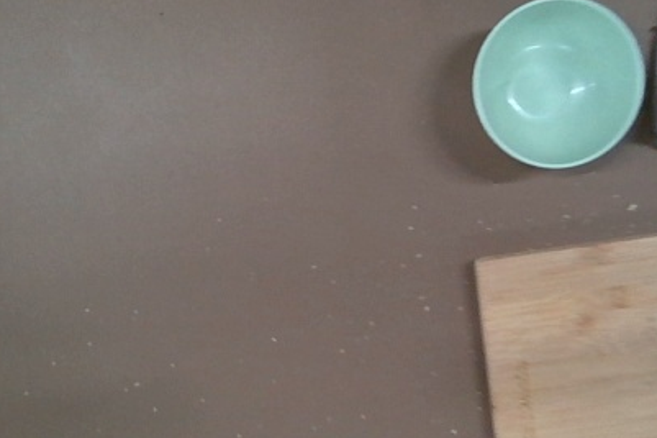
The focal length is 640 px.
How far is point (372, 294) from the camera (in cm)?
53.0
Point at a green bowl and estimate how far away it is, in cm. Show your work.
Pixel: (561, 73)
Edges: (474, 82), (644, 82)
Span in pixels = 644 - 474 = 170 px
True span ~ 12.0 cm
Depth = focal length * true span / span in pixels = 640 * 12.0 / 170 = 45.2 cm
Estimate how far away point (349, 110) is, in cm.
51.1
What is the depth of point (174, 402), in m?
0.548
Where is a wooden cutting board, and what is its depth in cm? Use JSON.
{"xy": [633, 374], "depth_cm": 51.5}
